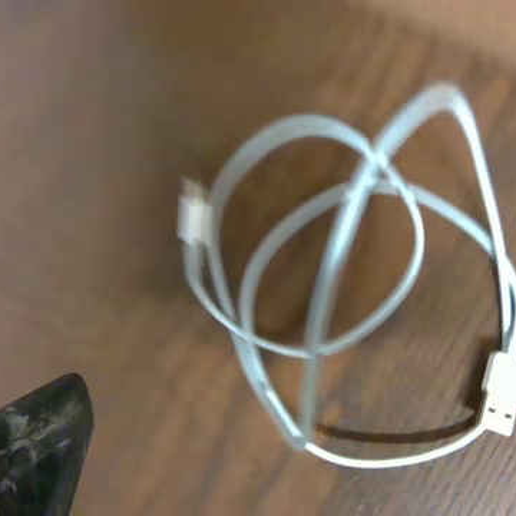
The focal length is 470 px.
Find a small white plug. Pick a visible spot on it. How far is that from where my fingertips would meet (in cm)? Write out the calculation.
Where the fingertips would meet: pixel (310, 426), depth ≈ 9.5 cm
Small white plug: pixel (508, 371), depth ≈ 17.6 cm
Ahead = object depth - fingertip depth = 17.6 - 9.5 = 8.1 cm
Right of the fingertips ≈ 7.5 cm
Down from the fingertips ≈ 0.9 cm
Total distance = √(ahead² + right² + down²) = √(8.1² + 7.5² + 0.9²) = 11.1 cm
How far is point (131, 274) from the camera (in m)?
0.211
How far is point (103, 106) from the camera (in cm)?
23.3
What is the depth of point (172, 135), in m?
0.224
